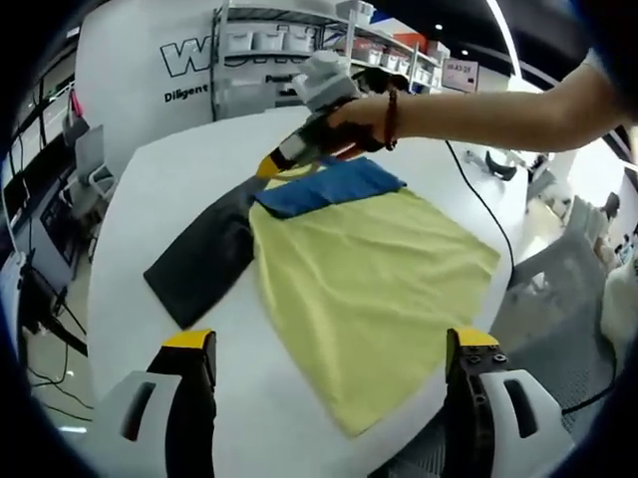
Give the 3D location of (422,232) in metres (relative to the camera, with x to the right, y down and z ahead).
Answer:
(0.159, -0.011, 0.318)

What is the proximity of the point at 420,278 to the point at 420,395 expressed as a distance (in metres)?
0.148

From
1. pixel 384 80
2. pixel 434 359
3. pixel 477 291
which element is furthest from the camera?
pixel 384 80

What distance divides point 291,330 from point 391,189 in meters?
0.322

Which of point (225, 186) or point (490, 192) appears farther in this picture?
point (490, 192)

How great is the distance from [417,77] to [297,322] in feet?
14.287

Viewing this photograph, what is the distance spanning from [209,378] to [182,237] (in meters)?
0.258

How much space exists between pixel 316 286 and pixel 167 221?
0.277m

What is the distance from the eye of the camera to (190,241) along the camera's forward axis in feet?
0.844

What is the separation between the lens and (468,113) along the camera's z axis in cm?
15.4

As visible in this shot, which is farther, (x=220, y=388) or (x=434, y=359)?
(x=434, y=359)

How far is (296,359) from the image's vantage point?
172mm

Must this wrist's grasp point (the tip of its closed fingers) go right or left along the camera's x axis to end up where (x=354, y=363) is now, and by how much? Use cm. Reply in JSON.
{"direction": "right", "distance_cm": 3.1}

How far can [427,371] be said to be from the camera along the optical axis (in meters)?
0.165

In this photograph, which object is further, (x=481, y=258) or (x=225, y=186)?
(x=225, y=186)

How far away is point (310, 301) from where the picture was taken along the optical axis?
21.7 cm

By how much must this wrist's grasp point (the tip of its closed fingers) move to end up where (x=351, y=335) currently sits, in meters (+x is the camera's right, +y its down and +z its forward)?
(0.030, 0.045, 0.070)

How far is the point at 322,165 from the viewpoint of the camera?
1.457 ft

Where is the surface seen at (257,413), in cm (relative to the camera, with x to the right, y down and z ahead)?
(-5.8, 15.2, 13.0)

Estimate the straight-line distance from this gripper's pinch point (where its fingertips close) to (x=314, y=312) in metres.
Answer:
0.087

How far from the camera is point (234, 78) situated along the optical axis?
181.6 centimetres

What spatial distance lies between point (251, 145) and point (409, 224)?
476 mm

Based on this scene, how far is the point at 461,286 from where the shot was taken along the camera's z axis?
0.804 feet

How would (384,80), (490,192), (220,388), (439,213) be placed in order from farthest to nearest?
1. (384,80)
2. (490,192)
3. (439,213)
4. (220,388)

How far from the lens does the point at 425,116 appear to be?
6.99 inches

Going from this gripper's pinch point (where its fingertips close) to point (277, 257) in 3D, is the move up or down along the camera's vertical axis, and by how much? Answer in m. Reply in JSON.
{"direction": "up", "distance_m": 0.028}

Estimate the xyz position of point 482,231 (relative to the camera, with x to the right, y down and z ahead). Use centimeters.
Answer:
(32.7, -1.6, 34.6)
